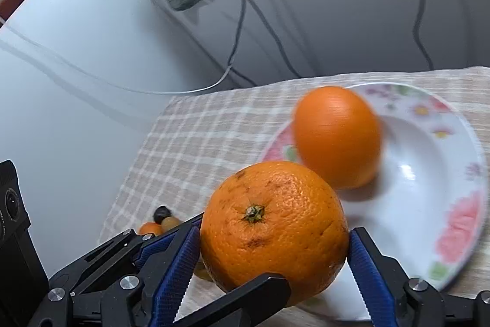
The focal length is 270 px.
1. Relative to the smooth orange at x=336, y=137, is the camera's pointing error a leftward one?
yes
2. For the shortest reach from an image edge to the plate at x=460, y=217, should the arm enter from the right or left edge?
right
